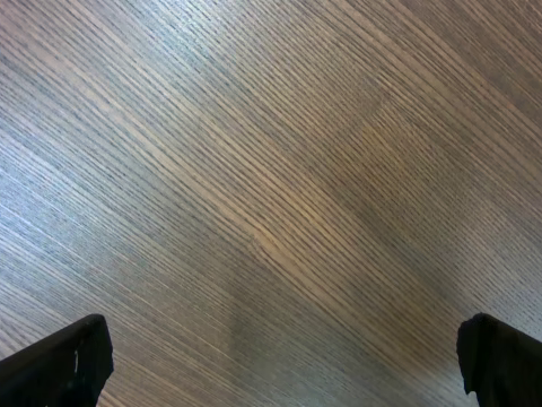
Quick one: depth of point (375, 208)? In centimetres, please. 17.9 cm
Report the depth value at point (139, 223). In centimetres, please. 18.7 cm
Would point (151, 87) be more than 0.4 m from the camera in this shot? nope
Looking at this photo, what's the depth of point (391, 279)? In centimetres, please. 18.8 cm
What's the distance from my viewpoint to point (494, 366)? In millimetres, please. 80 mm
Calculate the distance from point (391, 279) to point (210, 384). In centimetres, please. 11.7 cm
